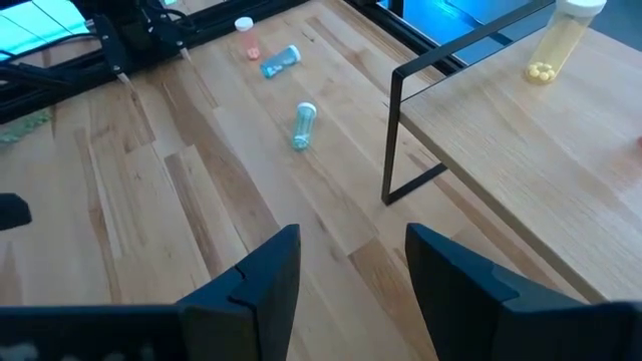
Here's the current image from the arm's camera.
Question: What lateral and vertical jog brings the TCP onto the line toward the small medicine bottle at pixel 565,19?
A: 5.8 in right; 3.2 in down
B: 5.8 in left; 3.2 in up
C: 5.8 in left; 3.2 in down
D: 5.8 in right; 3.2 in up
Answer: D

Question: 8 in forward along the gripper axis — would that still leave it short of the small medicine bottle at pixel 565,19?
A: Yes
B: No
Answer: B

